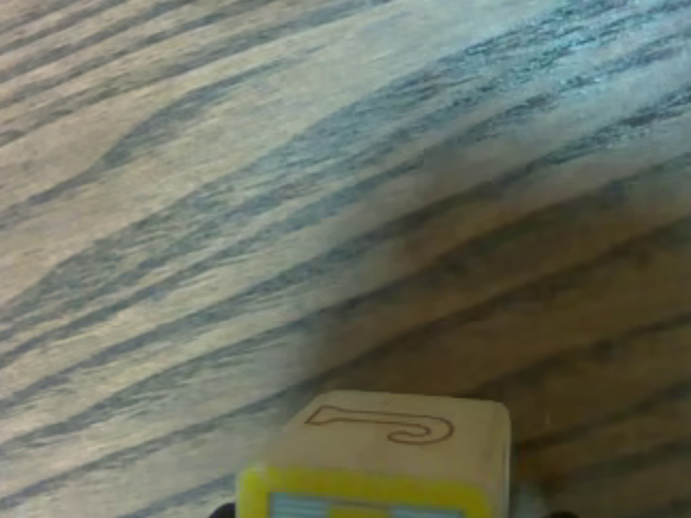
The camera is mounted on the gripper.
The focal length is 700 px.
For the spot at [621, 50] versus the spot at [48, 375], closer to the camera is the spot at [621, 50].
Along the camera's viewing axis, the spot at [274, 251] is 108 mm out.
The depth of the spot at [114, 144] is 114 mm.
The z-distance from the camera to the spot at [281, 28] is 105 mm.
